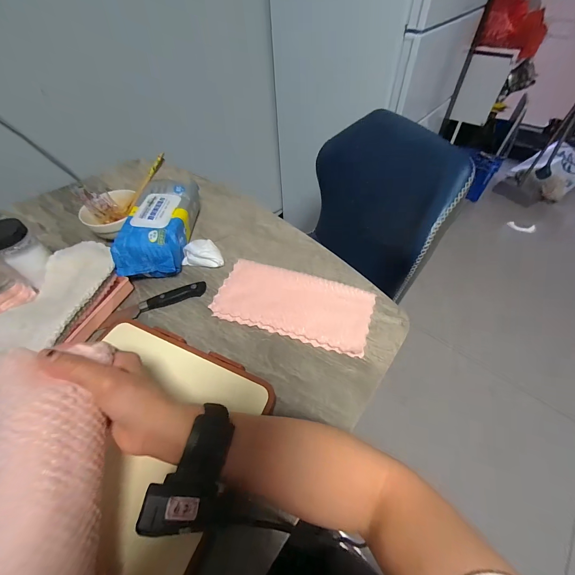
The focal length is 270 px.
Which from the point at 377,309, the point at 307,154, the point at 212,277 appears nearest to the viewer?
the point at 377,309

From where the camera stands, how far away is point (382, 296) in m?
0.434

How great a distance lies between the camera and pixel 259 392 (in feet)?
1.072

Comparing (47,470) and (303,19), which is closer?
(47,470)

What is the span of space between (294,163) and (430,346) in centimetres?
98.4

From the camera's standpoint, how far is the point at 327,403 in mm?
335

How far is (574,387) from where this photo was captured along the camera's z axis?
1.029 meters

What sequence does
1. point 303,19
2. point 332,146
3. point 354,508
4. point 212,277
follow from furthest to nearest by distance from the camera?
point 303,19
point 332,146
point 212,277
point 354,508

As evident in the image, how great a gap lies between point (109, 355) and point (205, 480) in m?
0.139

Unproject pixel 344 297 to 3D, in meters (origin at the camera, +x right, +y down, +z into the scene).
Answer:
(0.089, 0.016, 0.426)

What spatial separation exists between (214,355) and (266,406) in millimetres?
99

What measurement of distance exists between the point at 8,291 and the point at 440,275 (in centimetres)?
226.9

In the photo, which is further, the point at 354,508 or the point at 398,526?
the point at 354,508

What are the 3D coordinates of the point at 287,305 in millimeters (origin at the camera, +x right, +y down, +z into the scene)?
(0, 28, 415)

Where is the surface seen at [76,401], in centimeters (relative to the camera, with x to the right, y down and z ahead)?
(-16.4, 8.9, 21.2)

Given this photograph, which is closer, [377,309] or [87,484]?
[87,484]

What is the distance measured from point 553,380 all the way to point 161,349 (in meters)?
1.444

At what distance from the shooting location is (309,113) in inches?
41.25

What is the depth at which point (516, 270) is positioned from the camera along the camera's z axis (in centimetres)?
187.4

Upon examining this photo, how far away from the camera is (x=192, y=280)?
1.547 ft

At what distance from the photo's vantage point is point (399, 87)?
2.688ft

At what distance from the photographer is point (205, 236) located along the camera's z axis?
0.545 meters

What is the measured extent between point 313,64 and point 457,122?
2.851 ft
